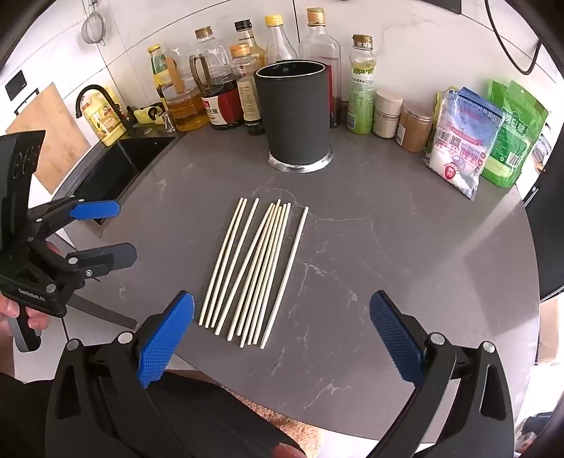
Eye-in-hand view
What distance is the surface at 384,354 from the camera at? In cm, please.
18.5
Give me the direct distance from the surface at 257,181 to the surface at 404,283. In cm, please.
26.0
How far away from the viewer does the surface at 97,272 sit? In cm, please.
9.9
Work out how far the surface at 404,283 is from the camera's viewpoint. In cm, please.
22.2
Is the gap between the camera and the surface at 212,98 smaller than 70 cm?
Yes.
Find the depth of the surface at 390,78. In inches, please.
11.5
